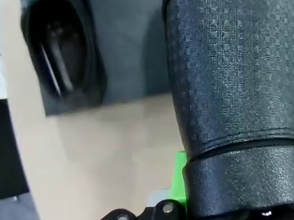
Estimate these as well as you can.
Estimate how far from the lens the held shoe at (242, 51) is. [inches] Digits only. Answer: 4.0
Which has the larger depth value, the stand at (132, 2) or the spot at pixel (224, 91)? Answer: stand at (132, 2)
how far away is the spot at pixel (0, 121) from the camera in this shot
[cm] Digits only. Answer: 94.3
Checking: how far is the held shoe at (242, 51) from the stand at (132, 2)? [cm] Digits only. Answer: 29.0
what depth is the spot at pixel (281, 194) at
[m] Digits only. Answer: 0.087
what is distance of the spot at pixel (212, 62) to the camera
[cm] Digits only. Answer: 10.6
